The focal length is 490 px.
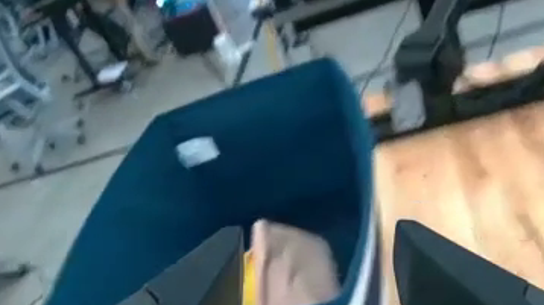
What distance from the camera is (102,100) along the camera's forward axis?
4568 mm

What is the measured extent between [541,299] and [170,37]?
4.575m

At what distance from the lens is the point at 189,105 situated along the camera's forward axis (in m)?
0.658

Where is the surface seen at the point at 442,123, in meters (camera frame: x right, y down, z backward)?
(0.292, -0.049, -0.839)

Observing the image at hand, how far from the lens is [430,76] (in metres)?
0.776

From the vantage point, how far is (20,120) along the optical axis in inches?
168.17

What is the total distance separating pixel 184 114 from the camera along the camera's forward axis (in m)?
0.664

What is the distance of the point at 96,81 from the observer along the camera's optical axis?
4.612 m

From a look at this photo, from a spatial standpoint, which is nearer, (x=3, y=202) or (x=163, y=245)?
(x=163, y=245)

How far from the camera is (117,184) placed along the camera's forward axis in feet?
1.892

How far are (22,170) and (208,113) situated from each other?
3691 millimetres

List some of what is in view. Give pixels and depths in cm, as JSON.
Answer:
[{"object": "basket", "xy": [277, 135], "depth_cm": 65.8}]

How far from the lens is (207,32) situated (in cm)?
427.3

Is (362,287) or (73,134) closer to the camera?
(362,287)

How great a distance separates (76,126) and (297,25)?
11.190ft

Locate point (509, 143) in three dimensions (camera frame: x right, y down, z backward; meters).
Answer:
(0.352, -0.013, -0.723)

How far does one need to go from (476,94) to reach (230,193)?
464 millimetres

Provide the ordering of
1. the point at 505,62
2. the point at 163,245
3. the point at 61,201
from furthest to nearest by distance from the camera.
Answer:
the point at 61,201, the point at 505,62, the point at 163,245
